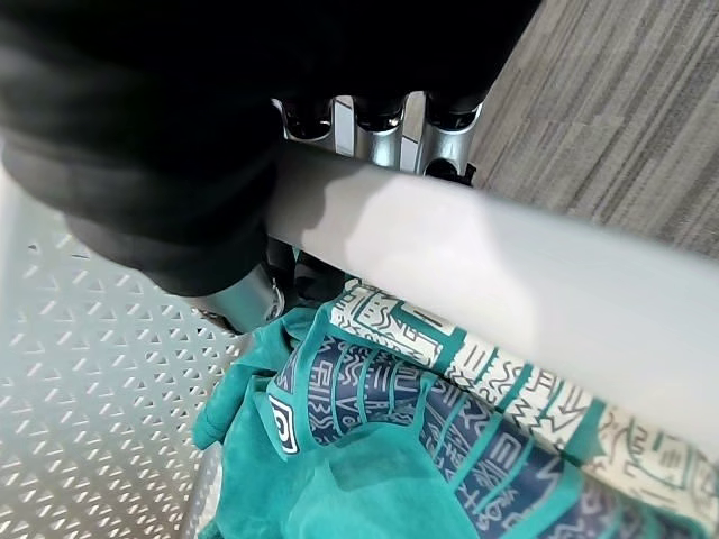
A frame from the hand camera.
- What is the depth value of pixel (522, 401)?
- The depth is 11.7 cm.
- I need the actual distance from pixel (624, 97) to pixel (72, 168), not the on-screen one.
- The distance is about 104.2 cm.
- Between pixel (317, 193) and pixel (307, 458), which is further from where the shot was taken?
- Farther: pixel (307, 458)
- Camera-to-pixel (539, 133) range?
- Close to 94.8 cm.
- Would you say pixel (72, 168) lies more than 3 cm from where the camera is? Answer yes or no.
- Yes
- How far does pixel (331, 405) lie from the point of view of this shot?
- I'd say 14.1 cm.
